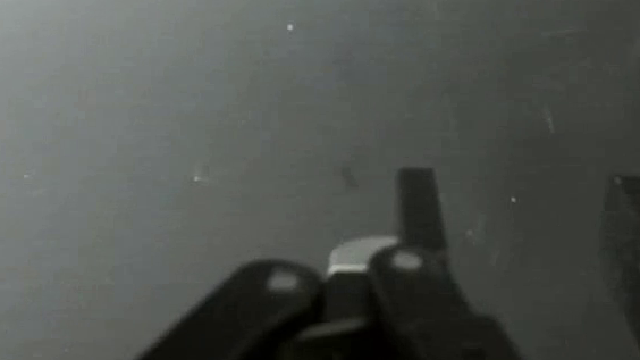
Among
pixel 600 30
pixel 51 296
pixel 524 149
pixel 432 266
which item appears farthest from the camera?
pixel 51 296

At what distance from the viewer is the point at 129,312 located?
0.320 m

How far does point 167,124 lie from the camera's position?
0.277 m

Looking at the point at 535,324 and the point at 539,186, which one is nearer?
the point at 539,186

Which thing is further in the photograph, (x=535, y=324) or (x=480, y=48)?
(x=535, y=324)

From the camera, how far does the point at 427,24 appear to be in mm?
239

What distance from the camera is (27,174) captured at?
30.0 cm

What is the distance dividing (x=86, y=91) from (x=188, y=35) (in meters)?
0.043

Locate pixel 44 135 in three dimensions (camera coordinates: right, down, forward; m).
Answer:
(-0.094, -0.015, 0.291)

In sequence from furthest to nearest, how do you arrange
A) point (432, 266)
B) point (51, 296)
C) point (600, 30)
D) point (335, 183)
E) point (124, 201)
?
point (51, 296) → point (124, 201) → point (335, 183) → point (600, 30) → point (432, 266)

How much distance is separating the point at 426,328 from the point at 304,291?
0.022 m

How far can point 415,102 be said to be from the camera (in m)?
0.252

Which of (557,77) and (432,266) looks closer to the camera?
(432,266)

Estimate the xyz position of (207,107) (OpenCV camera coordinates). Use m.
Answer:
(-0.036, -0.024, 0.270)

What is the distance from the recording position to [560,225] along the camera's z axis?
10.23 inches

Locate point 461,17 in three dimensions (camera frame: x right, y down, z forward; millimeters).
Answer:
(41, -47, 236)

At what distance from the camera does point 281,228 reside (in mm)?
285

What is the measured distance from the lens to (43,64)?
277 millimetres

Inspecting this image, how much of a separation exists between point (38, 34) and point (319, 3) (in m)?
0.095

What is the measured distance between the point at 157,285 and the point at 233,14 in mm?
111

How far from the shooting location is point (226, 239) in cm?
29.3

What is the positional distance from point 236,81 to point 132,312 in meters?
0.108

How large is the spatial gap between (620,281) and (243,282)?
3.17 inches
